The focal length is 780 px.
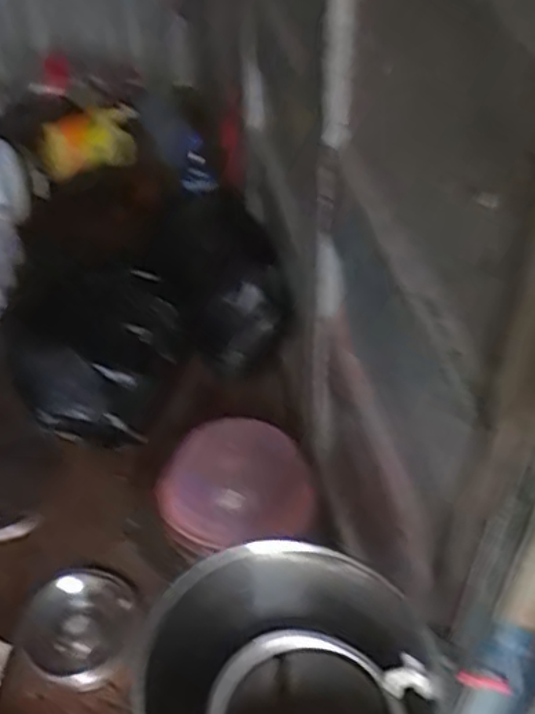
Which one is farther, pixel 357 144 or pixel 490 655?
pixel 357 144

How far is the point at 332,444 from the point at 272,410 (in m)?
0.19

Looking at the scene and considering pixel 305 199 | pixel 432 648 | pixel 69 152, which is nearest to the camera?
pixel 432 648

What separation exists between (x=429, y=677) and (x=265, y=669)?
16.4 cm

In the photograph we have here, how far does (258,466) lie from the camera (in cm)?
157.6

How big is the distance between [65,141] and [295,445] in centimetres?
134.7

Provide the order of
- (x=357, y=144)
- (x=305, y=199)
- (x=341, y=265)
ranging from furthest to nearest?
(x=305, y=199) > (x=341, y=265) > (x=357, y=144)

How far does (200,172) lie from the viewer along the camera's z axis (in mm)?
2218

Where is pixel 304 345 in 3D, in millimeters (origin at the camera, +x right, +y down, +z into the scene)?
(71, -23, 1552)

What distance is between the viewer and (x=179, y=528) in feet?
4.89

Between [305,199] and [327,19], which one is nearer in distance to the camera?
[327,19]

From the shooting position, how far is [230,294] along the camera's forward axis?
166.0cm

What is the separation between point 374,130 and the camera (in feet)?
3.17

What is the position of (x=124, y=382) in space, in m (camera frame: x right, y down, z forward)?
(-0.296, 0.053, 1.605)

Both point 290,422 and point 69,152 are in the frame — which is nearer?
point 290,422

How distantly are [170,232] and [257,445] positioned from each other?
0.60m

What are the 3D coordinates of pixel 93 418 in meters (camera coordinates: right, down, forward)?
(-0.363, 0.128, 1.600)

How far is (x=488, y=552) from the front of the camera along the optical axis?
71.0cm

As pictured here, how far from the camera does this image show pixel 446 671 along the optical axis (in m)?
0.66

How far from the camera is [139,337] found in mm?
1670

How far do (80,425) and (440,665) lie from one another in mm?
1102

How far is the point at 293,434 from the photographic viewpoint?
1.57 meters

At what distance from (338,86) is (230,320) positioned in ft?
2.26
